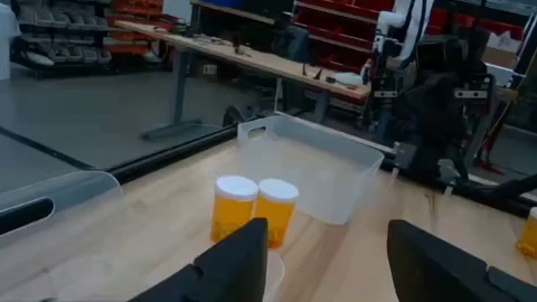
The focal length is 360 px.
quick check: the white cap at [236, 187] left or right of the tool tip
left
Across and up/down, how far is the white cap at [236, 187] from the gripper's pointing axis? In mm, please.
78 millimeters left, 86 millimeters down
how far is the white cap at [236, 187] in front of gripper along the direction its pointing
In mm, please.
~256 millimeters
